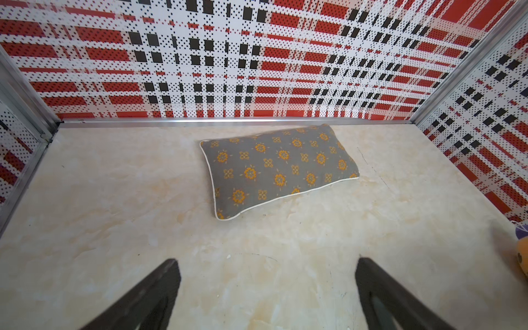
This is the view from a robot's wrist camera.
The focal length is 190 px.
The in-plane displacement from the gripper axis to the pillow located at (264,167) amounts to 0.004 m left and 0.091 m down.
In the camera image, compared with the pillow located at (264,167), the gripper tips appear lower.
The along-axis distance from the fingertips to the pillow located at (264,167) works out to 0.272 m.
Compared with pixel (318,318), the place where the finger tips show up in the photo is higher.
